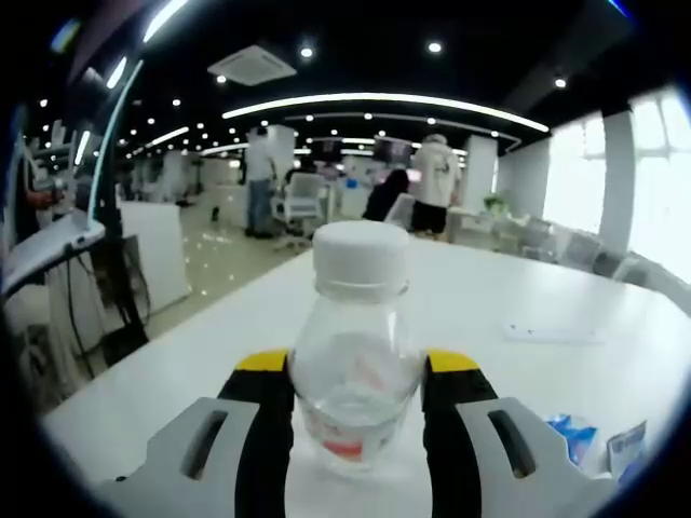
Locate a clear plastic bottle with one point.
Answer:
[354,372]

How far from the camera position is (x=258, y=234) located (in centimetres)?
327.6

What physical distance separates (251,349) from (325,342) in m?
0.210

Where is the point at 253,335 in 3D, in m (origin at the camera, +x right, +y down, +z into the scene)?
(-0.130, 0.105, 0.260)

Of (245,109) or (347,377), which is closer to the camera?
(347,377)

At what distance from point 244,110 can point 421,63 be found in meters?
3.466

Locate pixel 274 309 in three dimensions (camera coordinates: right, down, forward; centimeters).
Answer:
(-12.1, 8.4, 32.4)

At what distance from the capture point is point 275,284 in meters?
0.403

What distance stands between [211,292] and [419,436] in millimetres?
2072

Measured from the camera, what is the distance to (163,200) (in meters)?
3.239

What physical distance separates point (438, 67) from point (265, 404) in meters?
3.688

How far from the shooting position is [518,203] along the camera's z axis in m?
4.077

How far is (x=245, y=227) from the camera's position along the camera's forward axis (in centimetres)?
323.4

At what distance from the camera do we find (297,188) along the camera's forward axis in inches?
98.24

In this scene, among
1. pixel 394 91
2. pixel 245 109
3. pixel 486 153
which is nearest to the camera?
pixel 394 91

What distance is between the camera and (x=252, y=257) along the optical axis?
2655 millimetres

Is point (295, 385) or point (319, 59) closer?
point (295, 385)

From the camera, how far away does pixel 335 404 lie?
77 mm

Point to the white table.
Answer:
[561,367]
